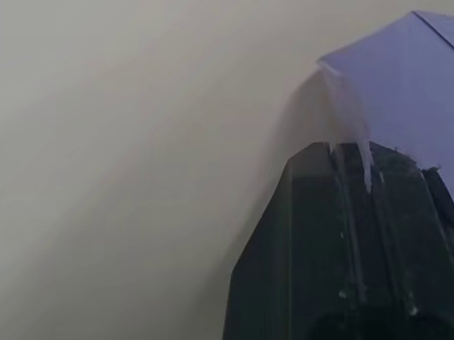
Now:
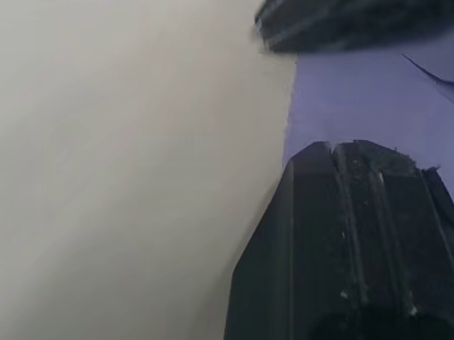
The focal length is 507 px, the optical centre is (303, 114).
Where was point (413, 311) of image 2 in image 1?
on the gripper
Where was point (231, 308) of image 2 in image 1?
on the gripper
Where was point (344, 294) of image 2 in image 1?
on the gripper
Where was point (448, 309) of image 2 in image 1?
on the gripper
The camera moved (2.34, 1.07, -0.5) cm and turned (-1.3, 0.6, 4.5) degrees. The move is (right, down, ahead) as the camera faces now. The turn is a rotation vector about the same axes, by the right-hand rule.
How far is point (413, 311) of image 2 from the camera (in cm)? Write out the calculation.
Match in image 1: it moves with the camera, so can't triangulate
Depth by eye: about 5.5 cm
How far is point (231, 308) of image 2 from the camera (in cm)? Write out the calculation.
Match in image 1: it moves with the camera, so can't triangulate
Depth by eye: about 6.3 cm
